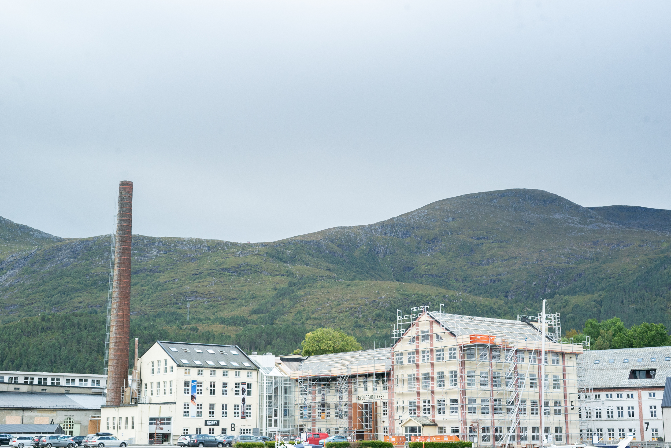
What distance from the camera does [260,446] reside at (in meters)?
69.1

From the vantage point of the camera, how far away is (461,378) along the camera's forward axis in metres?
78.2

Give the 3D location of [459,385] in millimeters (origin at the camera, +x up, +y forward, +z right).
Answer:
(-17985, 77625, 13814)

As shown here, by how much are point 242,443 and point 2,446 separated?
25742 mm

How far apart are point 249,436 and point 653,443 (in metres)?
44.8

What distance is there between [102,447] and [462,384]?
3880 cm

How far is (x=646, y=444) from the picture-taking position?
243 feet

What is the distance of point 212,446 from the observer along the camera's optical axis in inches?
2958

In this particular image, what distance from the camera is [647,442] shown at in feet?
258

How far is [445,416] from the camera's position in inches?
3110

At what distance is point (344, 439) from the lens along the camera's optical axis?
77.8m

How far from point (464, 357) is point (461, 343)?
1.83m

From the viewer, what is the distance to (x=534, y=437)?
79750 millimetres

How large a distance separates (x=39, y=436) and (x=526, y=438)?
5309 cm

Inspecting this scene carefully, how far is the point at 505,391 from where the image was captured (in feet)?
261

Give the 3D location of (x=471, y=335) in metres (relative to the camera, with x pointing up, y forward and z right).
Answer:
(-12.37, 77.38, 15.09)

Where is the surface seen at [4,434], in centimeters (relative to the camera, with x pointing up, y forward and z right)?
(-2397, 7962, -3766)

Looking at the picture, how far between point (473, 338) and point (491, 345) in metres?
2.93
